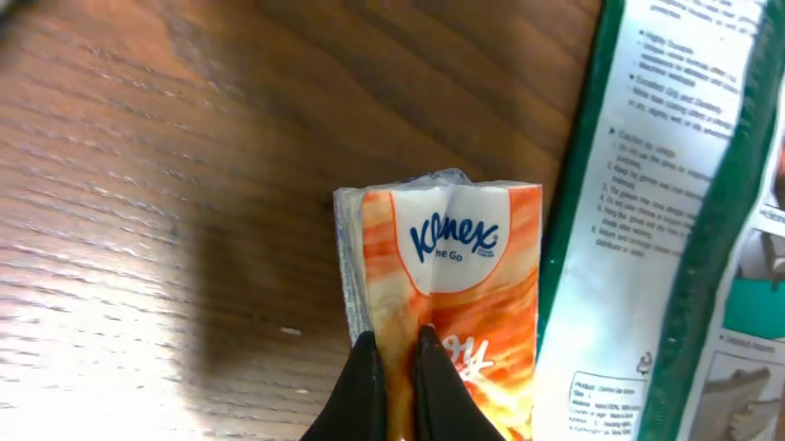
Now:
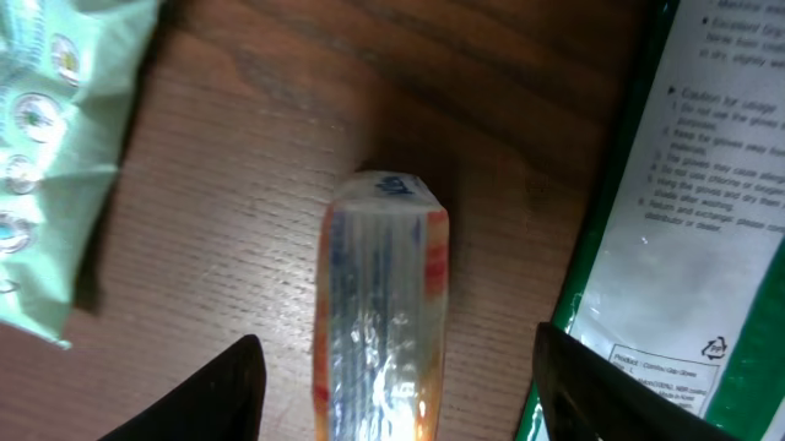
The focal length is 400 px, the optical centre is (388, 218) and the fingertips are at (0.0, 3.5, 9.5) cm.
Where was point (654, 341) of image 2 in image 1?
[605, 363]
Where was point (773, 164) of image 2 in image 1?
[673, 199]
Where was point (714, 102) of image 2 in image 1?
[639, 144]
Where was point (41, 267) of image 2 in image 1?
out of view
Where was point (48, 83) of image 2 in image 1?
out of view
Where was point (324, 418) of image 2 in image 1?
out of view
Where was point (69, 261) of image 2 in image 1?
out of view
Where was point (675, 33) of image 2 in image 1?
[612, 83]
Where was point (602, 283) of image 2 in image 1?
[565, 309]
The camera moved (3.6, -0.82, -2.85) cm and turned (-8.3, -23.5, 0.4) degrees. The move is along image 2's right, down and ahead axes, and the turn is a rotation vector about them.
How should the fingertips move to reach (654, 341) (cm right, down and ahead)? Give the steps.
Same point in image 1: (605, 363)
Lens distortion: small
Corrected for the turn = (605, 363) rotated by (8.3, 23.5, -0.4) degrees = (878, 342)
Disparity in x = 878 − 654 = 224 px
Pixels from centre = 878 − 388 = 490 px
Depth = (focal length × move right − pixels from centre × move ahead) / disparity = (400 × 3.6 − 490 × (-2.85)) / 224 = (1440 − (-1396.5)) / 224 = 2836.5 / 224 = 12.7 cm
Right of the camera ≈ 8.6 cm
Down from the camera ≈ 4.0 cm
Offset = (right, down, depth) − fingertips = (8.6, 4.0, 12.7) − (0.0, 3.5, 9.5) = (8.6, 0.5, 3.2) cm
Between the fingers? no
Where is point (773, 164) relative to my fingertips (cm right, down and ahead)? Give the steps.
Same point in image 1: (673, 199)
Lens distortion: small
Corrected for the turn = (673, 199) rotated by (8.3, 23.5, -0.4) degrees = (1068, 106)
Disparity in x = 1068 − 773 = 295 px
Pixels from centre = 1068 − 388 = 680 px
Depth = (focal length × move right − pixels from centre × move ahead) / disparity = (400 × 3.6 − 680 × (-2.85)) / 295 = (1440 − (-1938)) / 295 = 3378 / 295 = 11.5 cm
Right of the camera = (x − centre x) × depth / focal length = (773 − 388) × 11.5 / 400 = 11.1 cm
Down from the camera = (y − centre y) × depth / focal length = (164 − 218) × 11.5 / 400 = -1.6 cm
Offset = (right, down, depth) − fingertips = (11.1, -1.6, 11.5) − (0.0, 3.5, 9.5) = (11.1, -5.1, 2.0) cm
Between the fingers? no
